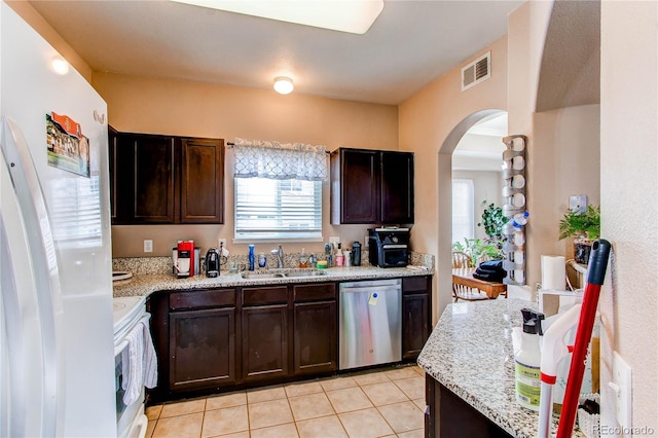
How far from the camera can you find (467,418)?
1.19 meters

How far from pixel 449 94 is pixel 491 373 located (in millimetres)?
2613

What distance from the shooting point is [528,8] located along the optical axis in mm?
1943

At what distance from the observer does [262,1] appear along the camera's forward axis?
6.75 feet

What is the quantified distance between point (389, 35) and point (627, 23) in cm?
206

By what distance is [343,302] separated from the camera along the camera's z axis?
2949 millimetres

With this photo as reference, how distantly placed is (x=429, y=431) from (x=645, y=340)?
0.93m

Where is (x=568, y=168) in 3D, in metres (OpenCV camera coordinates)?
(1.44, -0.31, 1.94)

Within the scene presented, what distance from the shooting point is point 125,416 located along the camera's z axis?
181 cm

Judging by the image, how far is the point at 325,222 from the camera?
3572 millimetres

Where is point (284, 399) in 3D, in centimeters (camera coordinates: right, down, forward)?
(-36, 146, 259)

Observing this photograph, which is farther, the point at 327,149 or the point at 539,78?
the point at 327,149

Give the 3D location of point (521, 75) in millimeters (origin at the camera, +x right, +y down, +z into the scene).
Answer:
(1219, -907, 2033)

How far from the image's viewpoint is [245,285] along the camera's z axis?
8.88 feet

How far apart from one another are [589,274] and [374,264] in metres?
2.89

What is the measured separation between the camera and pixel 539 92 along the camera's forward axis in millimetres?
1815

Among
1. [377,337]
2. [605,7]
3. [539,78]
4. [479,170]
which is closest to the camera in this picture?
[605,7]

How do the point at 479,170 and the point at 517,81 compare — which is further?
the point at 479,170

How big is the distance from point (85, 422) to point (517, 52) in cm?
279

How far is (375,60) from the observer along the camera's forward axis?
2770 mm

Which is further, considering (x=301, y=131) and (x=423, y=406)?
(x=301, y=131)

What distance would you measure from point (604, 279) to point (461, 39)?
95.2 inches

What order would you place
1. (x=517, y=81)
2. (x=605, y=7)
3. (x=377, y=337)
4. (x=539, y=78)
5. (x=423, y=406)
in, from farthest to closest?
(x=377, y=337) → (x=423, y=406) → (x=517, y=81) → (x=539, y=78) → (x=605, y=7)
